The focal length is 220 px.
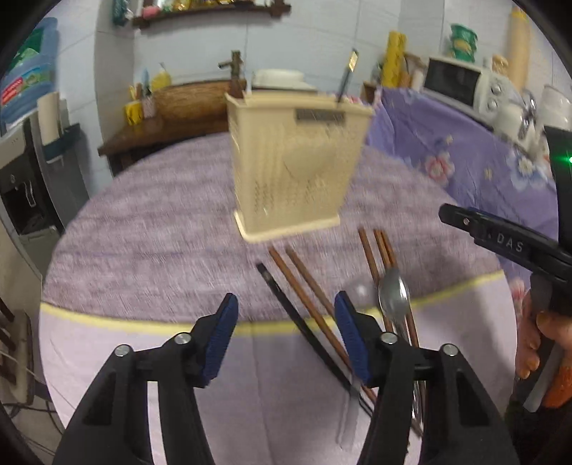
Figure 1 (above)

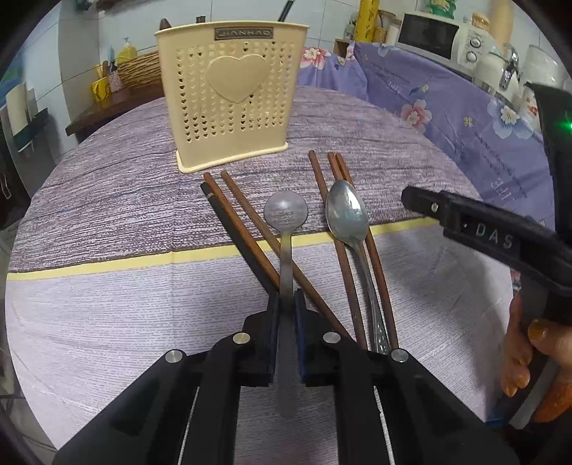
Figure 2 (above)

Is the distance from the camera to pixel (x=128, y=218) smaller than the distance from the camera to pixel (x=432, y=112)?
Yes.
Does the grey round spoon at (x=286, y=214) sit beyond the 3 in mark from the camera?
Yes.
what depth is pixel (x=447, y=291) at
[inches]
5.9 in.
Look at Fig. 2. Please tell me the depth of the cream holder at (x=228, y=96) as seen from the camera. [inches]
6.6 in.
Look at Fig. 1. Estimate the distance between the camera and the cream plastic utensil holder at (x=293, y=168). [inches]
8.0 in.
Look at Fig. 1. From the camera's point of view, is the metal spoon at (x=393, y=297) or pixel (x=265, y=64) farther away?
Pixel (x=265, y=64).
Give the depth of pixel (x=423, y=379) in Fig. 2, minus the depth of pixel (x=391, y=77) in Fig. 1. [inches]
-30.4 in.
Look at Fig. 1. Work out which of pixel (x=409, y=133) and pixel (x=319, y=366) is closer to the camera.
Pixel (x=319, y=366).
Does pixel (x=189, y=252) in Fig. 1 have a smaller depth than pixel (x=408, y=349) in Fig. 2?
No.
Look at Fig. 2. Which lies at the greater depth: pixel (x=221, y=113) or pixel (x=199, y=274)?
Pixel (x=221, y=113).
